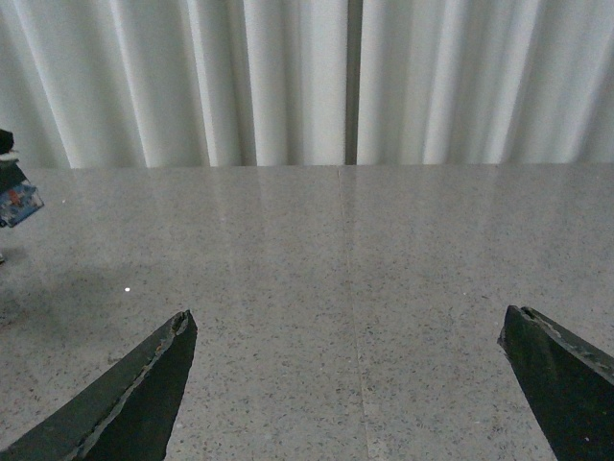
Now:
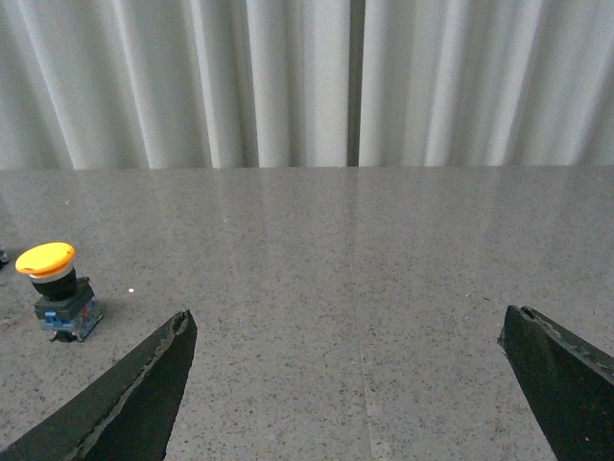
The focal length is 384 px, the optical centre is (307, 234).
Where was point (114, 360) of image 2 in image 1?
[110, 360]
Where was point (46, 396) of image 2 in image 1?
[41, 396]
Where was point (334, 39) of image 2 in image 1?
[331, 37]
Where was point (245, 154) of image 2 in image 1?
[242, 152]
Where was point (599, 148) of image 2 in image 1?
[597, 146]
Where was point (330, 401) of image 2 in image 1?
[327, 401]
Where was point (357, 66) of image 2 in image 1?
[355, 64]
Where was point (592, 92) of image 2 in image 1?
[590, 90]
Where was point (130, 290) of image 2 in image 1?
[127, 289]
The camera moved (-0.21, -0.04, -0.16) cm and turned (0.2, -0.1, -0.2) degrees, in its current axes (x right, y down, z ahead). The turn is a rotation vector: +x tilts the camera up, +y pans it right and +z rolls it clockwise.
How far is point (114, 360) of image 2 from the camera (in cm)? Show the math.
Match in image 1: (110, 360)
Lens distortion: small
With the camera's turn undone = (110, 360) rotated by (-0.2, 0.1, 0.2) degrees = (110, 361)
Shift in x = 110 - 114 = -4 px, too small to triangulate
Depth ≈ 29.7 cm
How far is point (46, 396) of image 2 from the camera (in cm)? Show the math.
Match in image 1: (41, 396)
Lens distortion: small
With the camera's turn undone = (41, 396) rotated by (-0.2, 0.1, 0.2) degrees = (41, 396)
Shift in x = 41 - 46 = -5 px, too small to triangulate
Depth ≈ 27.0 cm
